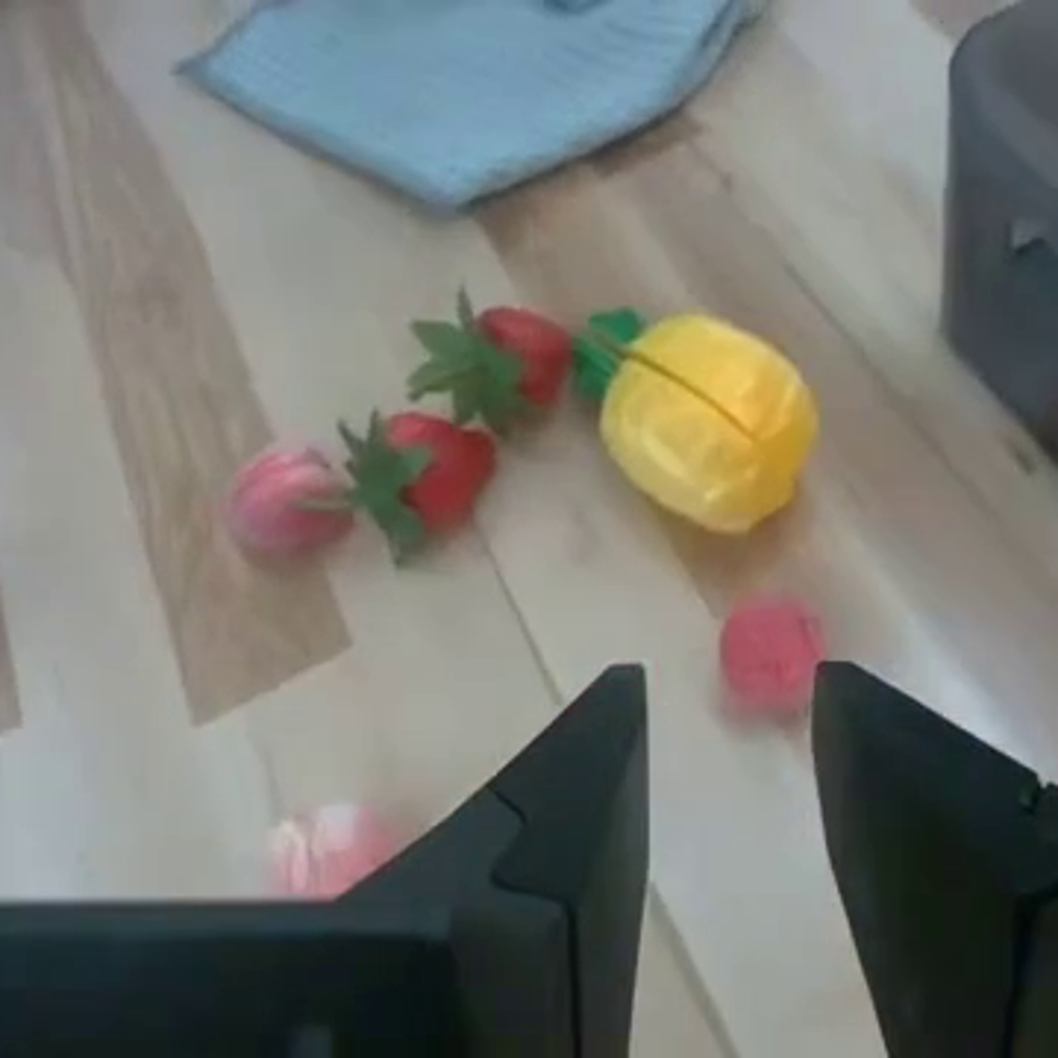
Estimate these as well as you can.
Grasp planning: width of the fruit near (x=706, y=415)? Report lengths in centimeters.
5.0 cm

